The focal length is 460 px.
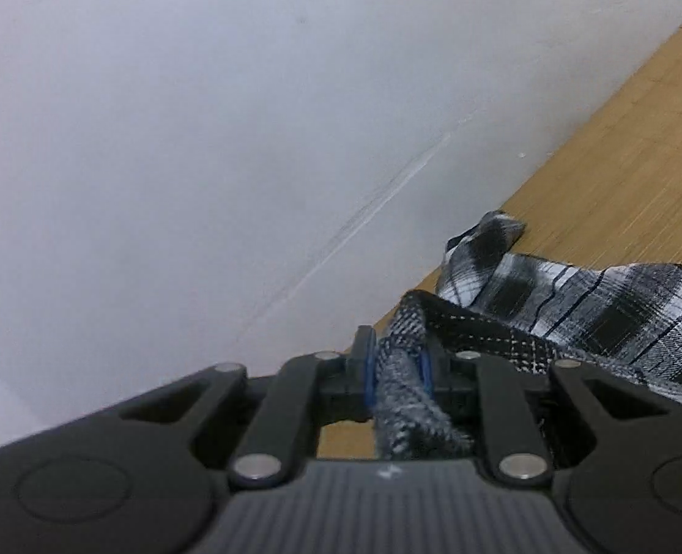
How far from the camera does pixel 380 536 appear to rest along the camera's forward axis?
49mm

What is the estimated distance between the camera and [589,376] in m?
0.084

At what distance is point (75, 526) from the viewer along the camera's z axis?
46 mm

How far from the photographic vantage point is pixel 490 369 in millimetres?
95

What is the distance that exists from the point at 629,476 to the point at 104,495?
74mm

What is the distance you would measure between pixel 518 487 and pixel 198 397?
64mm

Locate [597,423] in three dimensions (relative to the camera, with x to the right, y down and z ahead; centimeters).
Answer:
(4.2, 2.5, 6.5)

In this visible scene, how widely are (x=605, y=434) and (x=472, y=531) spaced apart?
0.030m

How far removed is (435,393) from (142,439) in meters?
0.063

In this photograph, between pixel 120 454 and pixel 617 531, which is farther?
pixel 120 454

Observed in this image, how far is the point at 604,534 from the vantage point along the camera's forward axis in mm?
42

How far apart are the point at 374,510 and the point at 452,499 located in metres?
0.010

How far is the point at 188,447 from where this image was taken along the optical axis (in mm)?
66

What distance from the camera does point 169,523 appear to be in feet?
0.163

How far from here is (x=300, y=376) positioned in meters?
0.095

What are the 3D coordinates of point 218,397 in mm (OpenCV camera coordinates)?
(-24, 23, 84)

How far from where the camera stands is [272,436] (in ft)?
0.234

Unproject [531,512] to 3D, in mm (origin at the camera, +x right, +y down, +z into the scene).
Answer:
(24, 31, 49)

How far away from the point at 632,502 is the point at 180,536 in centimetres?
5.9
